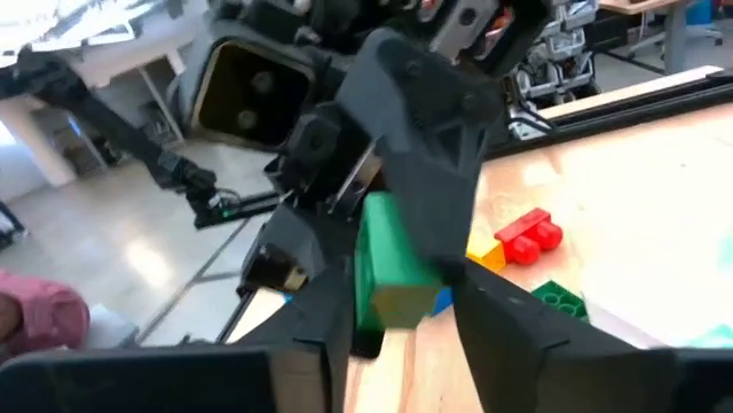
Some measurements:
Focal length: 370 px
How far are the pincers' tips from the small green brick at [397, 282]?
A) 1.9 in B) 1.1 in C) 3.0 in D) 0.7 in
D
